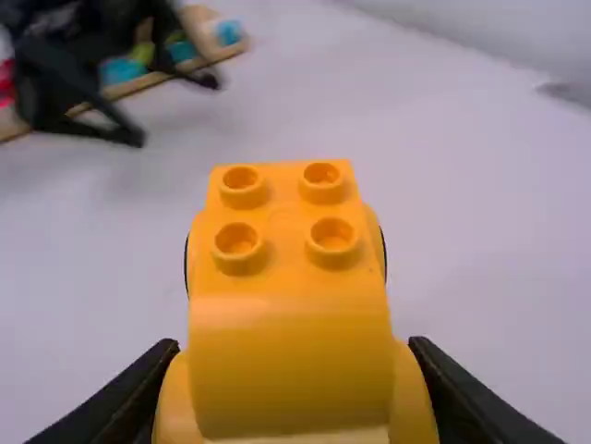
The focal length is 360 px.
Prompt: Let me know how far beyond the spot at (x=480, y=148) the spot at (x=174, y=163) sits along the viewing direction.
Response: About 6 cm.

Prompt: Let me know how far beyond the spot at (x=275, y=245) the spot at (x=82, y=75) sits along the viewing direction.
Response: About 16 cm.

Prompt: Let me know how far beyond the spot at (x=94, y=399) the spot at (x=90, y=188) sits along the viewing direction.
Response: About 27 cm.

Prompt: Say the depth of the spot at (x=206, y=340).
Response: About 6 cm.

Prompt: Based on this photo, what's the distance between the spot at (x=480, y=148) and the spot at (x=206, y=340)?
Response: About 28 cm.

Prompt: The spot at (x=174, y=163) is how far from the spot at (x=82, y=75)?
Response: About 12 cm.

